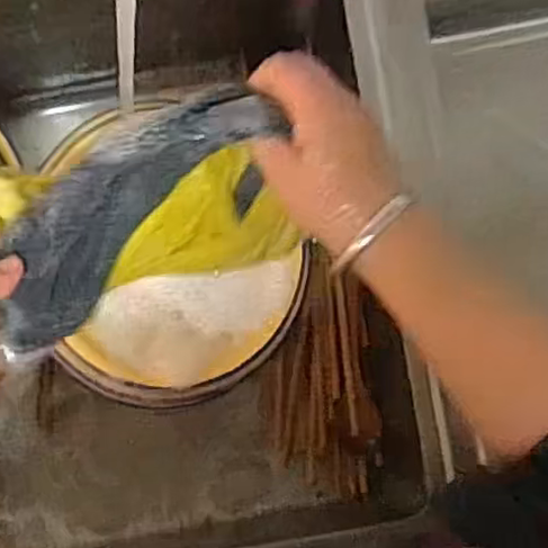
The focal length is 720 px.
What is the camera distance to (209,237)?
1.501 feet

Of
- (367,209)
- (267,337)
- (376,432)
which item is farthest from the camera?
(376,432)

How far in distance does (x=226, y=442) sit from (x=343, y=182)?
30.8 centimetres

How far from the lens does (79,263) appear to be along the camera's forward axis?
429mm

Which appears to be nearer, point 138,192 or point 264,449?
point 138,192

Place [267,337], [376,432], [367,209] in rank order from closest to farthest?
[367,209], [267,337], [376,432]

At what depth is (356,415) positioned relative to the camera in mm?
610

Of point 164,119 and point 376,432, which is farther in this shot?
point 376,432

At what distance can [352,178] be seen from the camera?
1.323 ft

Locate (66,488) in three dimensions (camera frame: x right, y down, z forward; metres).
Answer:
(-0.188, 0.194, 0.618)

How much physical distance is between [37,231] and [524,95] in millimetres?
509

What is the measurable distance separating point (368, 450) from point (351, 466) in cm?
2.6

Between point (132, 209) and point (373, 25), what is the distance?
21.6cm

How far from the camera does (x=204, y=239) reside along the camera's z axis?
0.456 m

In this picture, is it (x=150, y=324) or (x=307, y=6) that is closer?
(x=150, y=324)

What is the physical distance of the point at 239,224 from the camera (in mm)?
456

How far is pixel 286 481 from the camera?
61.7cm

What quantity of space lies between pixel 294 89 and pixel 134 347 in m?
0.223

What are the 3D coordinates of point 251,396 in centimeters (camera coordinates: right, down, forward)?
(-2.0, 11.0, 62.9)

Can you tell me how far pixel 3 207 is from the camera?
17.71 inches

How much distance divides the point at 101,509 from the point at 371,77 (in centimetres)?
41.3

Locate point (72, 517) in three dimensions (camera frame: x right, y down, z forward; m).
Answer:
(-0.182, 0.219, 0.611)

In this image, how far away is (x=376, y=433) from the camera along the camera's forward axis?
24.04 inches
